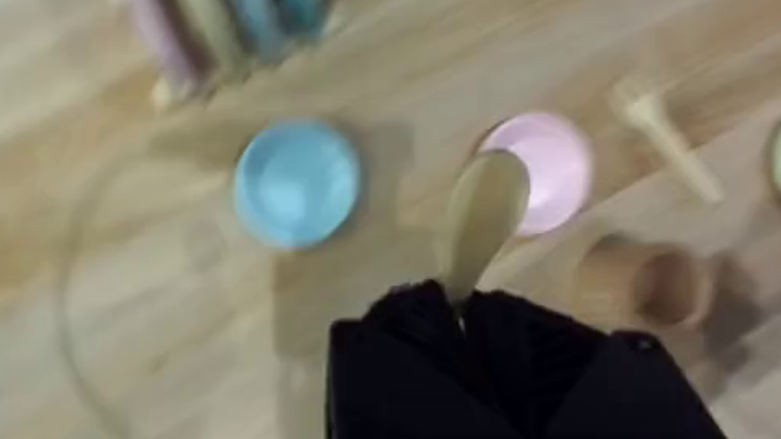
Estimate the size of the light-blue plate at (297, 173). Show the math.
Actual span ≈ 8.2 cm
Edge pixels: (297, 119), (297, 247)
Span in the image = 247 - 119 = 128 px
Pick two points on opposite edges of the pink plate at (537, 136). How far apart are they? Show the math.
Actual span ≈ 7.8 cm
Edge pixels: (520, 116), (568, 220)
Span in the image = sqrt((568 - 520)^2 + (220 - 116)^2) = 115 px
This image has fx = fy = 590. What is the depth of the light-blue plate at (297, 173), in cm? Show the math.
Depth = focal length * actual span / span in the image = 590 * 8.2 / 128 = 37.8 cm
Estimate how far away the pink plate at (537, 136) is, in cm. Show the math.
Depth = focal length * actual span / span in the image = 590 * 7.8 / 115 = 40.0 cm
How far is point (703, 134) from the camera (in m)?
0.42
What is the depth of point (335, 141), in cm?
38.8
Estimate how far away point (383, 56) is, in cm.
40.0
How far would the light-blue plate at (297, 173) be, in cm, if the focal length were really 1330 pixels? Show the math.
Depth = focal length * actual span / span in the image = 1330 * 8.2 / 128 = 85.2 cm
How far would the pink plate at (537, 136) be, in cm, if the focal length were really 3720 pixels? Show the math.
Depth = focal length * actual span / span in the image = 3720 * 7.8 / 115 = 252.3 cm
